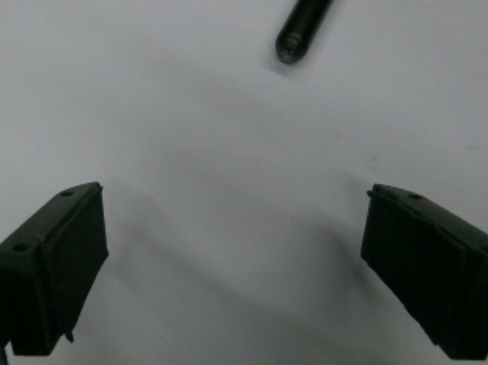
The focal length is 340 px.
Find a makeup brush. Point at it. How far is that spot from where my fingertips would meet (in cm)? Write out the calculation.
Where the fingertips would meet: pixel (231, 208), depth ≈ 11.2 cm
Makeup brush: pixel (299, 29), depth ≈ 11.6 cm
Ahead = object depth − fingertip depth = 11.6 − 11.2 = 0.4 cm
Right of the fingertips ≈ 2.4 cm
Down from the fingertips ≈ -6.1 cm
Distance = √(ahead² + right² + down²) = √(0.4² + 2.4² + (-6.1)²) = 6.6 cm
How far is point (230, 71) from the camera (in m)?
0.124
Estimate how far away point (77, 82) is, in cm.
12.4
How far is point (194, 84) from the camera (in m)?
0.123
